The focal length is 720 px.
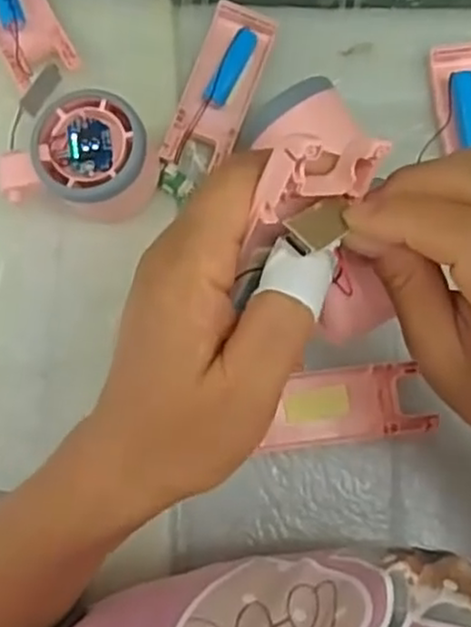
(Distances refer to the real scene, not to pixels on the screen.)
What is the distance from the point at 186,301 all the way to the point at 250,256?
0.032 m

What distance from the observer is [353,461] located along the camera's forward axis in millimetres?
398

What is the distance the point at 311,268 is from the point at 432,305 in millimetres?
47

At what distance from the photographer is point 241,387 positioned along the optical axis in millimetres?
222

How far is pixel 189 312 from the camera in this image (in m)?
0.221

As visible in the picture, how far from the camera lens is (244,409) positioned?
224mm

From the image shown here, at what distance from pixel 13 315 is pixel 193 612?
0.615 ft

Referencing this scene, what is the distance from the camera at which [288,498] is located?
1.288 ft

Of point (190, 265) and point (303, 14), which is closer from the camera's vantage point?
point (190, 265)

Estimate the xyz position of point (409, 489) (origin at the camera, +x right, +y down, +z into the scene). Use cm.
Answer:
(9.3, 9.3, 39.9)

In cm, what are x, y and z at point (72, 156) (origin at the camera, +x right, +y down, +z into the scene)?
(-8.3, -8.0, 35.8)

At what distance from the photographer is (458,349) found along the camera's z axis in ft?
0.807

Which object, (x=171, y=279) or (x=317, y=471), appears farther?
(x=317, y=471)

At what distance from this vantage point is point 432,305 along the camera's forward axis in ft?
0.801

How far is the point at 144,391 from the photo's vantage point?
23.3cm

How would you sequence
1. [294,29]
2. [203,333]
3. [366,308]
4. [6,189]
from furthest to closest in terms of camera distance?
[294,29] > [6,189] > [366,308] > [203,333]

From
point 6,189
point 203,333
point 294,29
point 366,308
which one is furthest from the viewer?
point 294,29

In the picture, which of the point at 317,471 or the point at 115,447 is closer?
the point at 115,447

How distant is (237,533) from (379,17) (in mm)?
312

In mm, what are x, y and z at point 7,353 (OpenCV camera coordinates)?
(-124, 21, 397)

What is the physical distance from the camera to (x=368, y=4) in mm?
430

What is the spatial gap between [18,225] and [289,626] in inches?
9.64

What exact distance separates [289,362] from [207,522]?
0.648 ft
